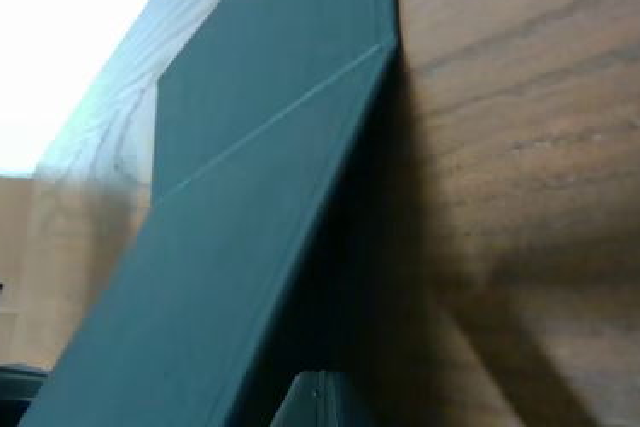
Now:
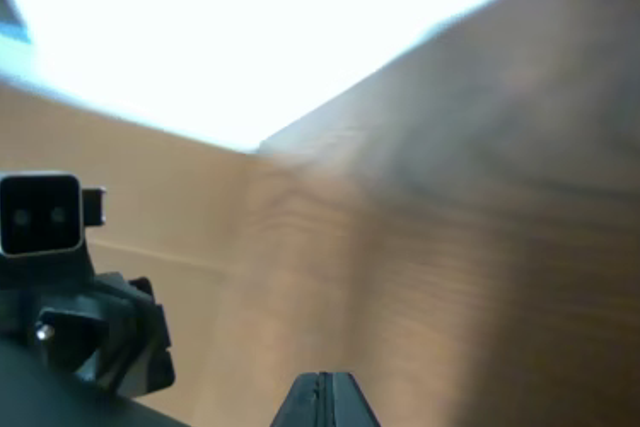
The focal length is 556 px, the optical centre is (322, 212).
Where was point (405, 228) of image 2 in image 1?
[123, 225]
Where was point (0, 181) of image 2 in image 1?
moved
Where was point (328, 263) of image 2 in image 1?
[78, 280]
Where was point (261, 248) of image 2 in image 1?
[37, 278]
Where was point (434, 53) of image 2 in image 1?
[137, 34]
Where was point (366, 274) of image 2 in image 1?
[101, 284]
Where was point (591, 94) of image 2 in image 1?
[226, 46]
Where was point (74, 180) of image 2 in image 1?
moved
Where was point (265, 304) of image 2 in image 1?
[40, 340]
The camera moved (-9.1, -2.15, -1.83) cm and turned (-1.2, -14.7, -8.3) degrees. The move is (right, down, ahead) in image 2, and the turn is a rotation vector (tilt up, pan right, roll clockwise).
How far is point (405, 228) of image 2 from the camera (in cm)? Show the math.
Match in image 1: (123, 225)
Lens distortion: small
Corrected for the turn = (123, 225) rotated by (1.2, 14.7, 8.3) degrees = (274, 196)
Parallax in x = 274 - 405 = -131 px
Pixels from centre = 274 - 322 = -48 px
Depth = (focal length * move right - pixels from centre * move ahead) / parallax = (556 * (-9.1) - (-48) * (-1.83)) / (-131) = (-5059.6 - 87.84) / (-131) = -5147.44 / (-131) = 39.3 cm
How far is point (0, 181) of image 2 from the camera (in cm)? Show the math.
Match in image 1: it moved, so can't triangulate
Depth by eye ≈ 27.2 cm
